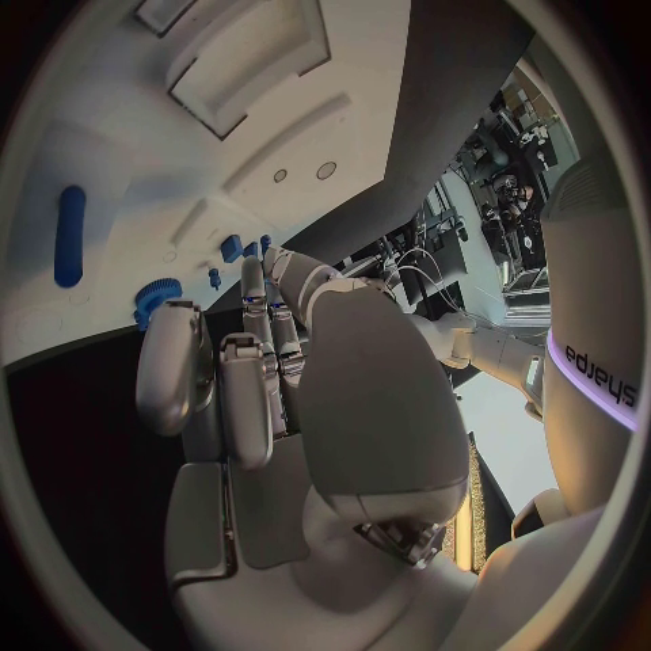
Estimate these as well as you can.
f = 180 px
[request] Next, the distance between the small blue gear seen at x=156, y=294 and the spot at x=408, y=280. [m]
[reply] 1.519
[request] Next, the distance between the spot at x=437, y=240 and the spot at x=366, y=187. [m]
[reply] 1.417
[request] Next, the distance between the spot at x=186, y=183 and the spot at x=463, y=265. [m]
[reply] 1.724
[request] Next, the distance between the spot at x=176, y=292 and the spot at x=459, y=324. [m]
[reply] 0.570
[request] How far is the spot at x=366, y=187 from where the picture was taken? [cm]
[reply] 23.9
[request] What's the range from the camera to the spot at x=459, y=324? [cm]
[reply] 38.7
